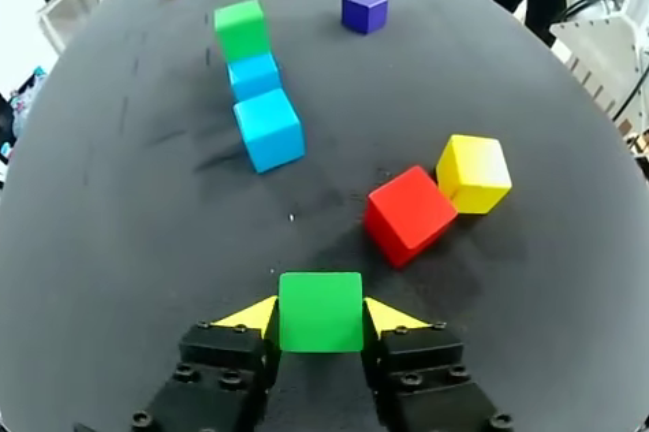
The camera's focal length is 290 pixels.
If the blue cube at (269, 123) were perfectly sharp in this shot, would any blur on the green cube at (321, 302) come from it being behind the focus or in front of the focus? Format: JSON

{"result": "in front of the focus"}

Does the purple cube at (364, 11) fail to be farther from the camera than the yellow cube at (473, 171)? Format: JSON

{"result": "no"}

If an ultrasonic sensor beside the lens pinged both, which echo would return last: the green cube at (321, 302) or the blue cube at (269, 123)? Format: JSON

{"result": "the blue cube"}

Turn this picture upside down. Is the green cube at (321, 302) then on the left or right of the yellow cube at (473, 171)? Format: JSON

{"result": "right"}

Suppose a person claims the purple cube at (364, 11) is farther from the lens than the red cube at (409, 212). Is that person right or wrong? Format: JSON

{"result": "right"}

